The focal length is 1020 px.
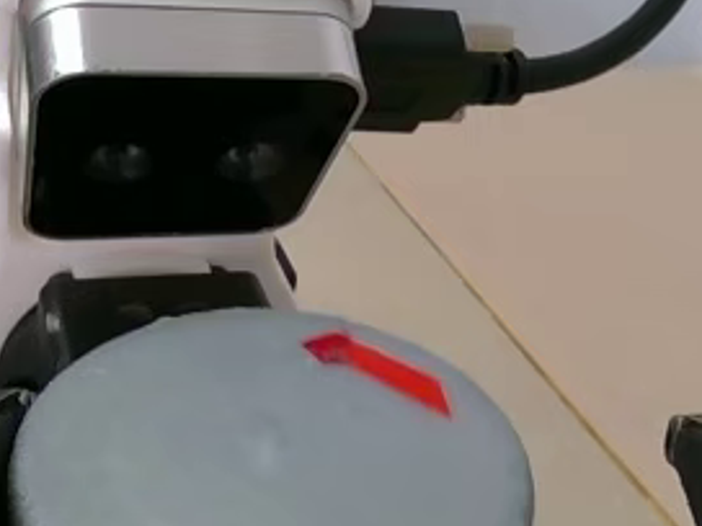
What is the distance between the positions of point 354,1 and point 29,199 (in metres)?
0.051

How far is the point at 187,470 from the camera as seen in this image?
8.6 centimetres

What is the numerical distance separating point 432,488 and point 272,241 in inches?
3.41

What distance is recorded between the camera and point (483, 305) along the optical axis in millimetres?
516

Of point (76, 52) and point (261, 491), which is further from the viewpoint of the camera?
point (76, 52)

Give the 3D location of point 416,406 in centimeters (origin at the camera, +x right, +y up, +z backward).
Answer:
(0.6, -1.4, -9.9)

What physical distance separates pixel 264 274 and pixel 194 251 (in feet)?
0.061

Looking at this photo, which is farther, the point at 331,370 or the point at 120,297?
the point at 120,297

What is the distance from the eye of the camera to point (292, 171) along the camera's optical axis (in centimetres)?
14.9

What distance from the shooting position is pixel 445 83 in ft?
0.531

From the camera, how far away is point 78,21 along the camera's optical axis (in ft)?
0.393

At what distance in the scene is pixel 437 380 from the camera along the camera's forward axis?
0.103 meters

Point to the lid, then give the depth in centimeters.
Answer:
(272, 470), 8.7 centimeters

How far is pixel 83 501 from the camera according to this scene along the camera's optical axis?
0.082 m

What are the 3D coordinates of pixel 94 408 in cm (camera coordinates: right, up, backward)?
(-2.4, -1.4, -9.3)

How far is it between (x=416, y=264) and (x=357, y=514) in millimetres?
454

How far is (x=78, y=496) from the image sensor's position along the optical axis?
0.271 feet
